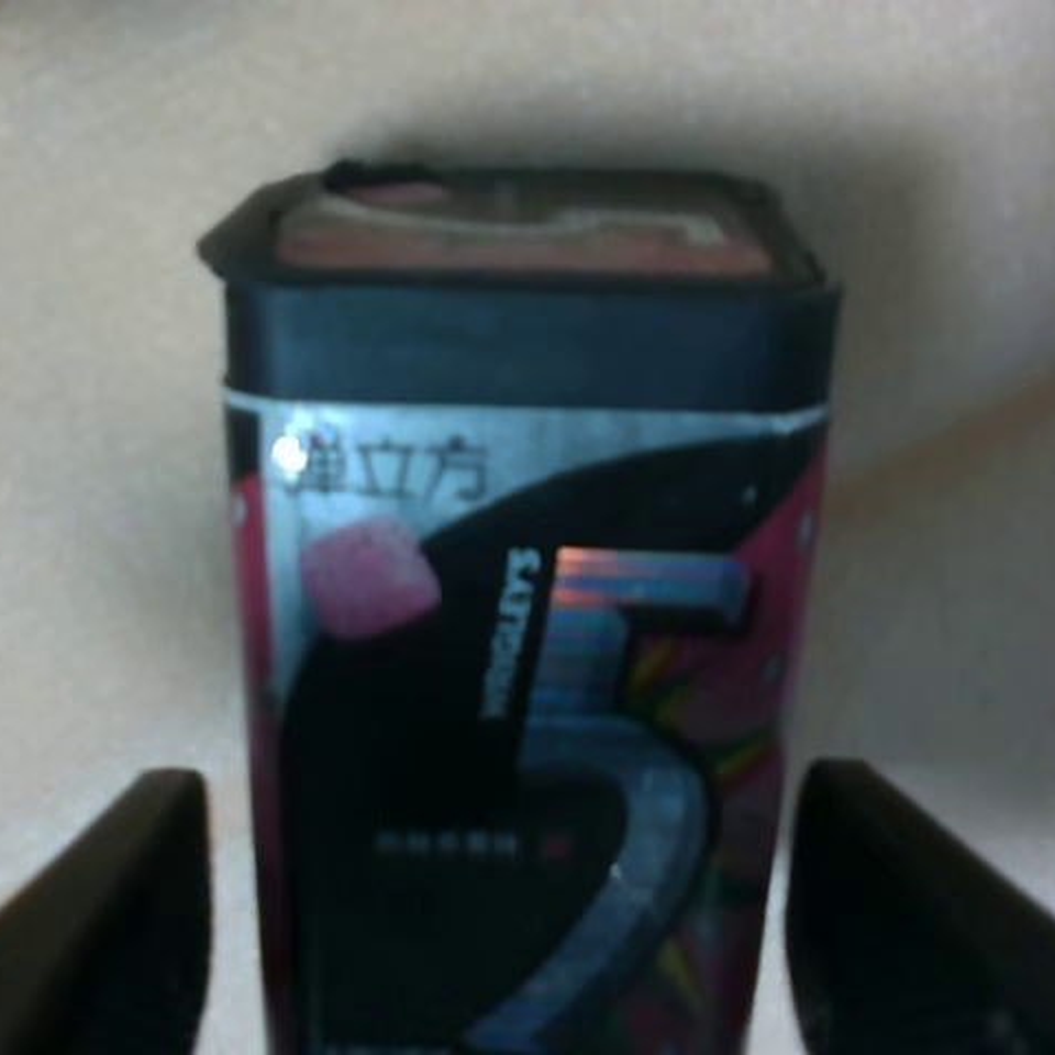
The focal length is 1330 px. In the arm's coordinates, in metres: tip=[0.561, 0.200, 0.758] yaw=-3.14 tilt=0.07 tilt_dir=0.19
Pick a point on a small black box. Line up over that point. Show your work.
Small black box: at (519, 662)
Spot straight below the gripper: (490, 860)
Gap right in the picture ≈ 0.003 m
Gap up in the picture ≈ 0.029 m
Picture right, in the arm's axes = (cos(yaw), sin(yaw)) = (cos(-3.14), sin(-3.14)) = (-1.000, -0.002)
Picture up, in the arm's axes = (-sin(yaw), cos(yaw)) = (0.002, -1.000)
Move = gap right * picture right + gap up * picture up = 0.003 * (-1.000, -0.002) + 0.029 * (0.002, -1.000) = (-0.003, -0.029) m
New position = tip + move = (0.561, 0.200) + (-0.003, -0.029) = (0.558, 0.171) m
Length of the move = sqrt((-0.003)^2 + (-0.029)^2) = 0.029 m
Already lined up (within 0.02 m)? 0.029 >= 0.02, so no
